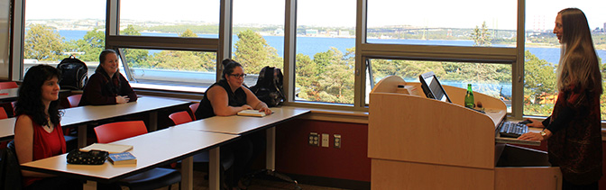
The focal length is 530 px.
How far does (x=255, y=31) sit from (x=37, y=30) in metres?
3.49

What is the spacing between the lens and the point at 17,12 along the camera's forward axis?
23.3ft

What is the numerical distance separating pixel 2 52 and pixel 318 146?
15.3 feet

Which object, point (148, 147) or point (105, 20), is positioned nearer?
point (148, 147)

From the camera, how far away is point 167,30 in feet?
20.3

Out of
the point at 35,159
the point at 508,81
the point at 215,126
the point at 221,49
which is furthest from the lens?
the point at 221,49

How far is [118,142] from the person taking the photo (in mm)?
3281

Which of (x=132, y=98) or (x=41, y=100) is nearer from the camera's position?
(x=41, y=100)

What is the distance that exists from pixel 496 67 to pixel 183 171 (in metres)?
2.99

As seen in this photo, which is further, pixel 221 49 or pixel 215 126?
pixel 221 49

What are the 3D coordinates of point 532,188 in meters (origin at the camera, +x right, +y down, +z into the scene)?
(1.35, 0.55, 3.09)

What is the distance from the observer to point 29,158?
9.64 ft

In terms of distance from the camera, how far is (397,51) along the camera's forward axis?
5059 millimetres

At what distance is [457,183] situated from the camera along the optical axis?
10.4 feet

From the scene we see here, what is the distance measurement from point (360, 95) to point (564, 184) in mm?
2455

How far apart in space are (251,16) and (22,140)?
3.23 m

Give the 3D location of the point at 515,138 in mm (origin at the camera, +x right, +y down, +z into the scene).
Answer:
(1244, 254, 3086)

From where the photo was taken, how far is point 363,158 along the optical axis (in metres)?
4.99

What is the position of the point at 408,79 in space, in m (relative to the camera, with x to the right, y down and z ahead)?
(1.04, -0.15, 5.15)

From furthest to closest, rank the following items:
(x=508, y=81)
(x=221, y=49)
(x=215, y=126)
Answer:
1. (x=221, y=49)
2. (x=508, y=81)
3. (x=215, y=126)

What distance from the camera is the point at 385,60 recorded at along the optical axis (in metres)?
5.20

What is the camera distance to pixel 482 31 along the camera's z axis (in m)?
4.86

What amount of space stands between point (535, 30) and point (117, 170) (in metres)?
3.75
